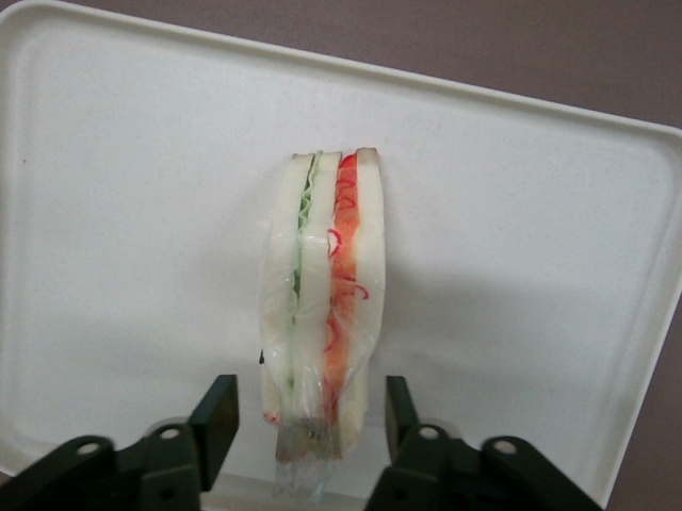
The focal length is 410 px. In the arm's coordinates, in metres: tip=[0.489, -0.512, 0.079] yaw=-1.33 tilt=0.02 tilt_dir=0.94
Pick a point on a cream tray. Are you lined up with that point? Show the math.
Cream tray: pixel (128, 213)
Going straight down, the gripper lands at: (313, 393)
Gap right in the image ≈ -0.108 m
Gap up in the image ≈ 0.071 m
Image right, in the arm's axes = (cos(yaw), sin(yaw)) = (cos(-1.33), sin(-1.33)) = (0.238, -0.971)
Image up, in the arm's axes = (-sin(yaw), cos(yaw)) = (0.971, 0.238)
Move = gap right * image right + gap up * image up = -0.108 * (0.238, -0.971) + 0.071 * (0.971, 0.238) = (0.043, 0.122) m
New position = tip + move = (0.489, -0.512) + (0.043, 0.122) = (0.532, -0.390) m
Length of the move = sqrt(0.043^2 + 0.122^2) = 0.129 m
Lined up (within 0.02 m)? 0.129 >= 0.02, so no
